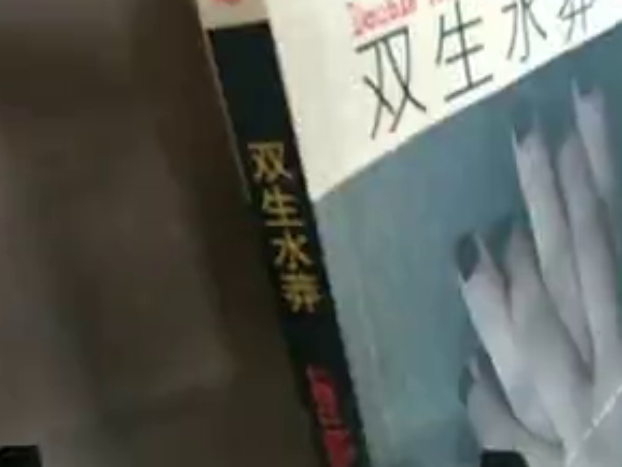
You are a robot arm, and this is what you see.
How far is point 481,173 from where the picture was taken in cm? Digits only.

16.4

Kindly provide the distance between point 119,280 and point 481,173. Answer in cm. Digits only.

7.3

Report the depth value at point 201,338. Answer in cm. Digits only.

17.5

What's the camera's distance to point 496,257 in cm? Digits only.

17.1

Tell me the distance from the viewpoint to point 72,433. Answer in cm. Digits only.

16.2

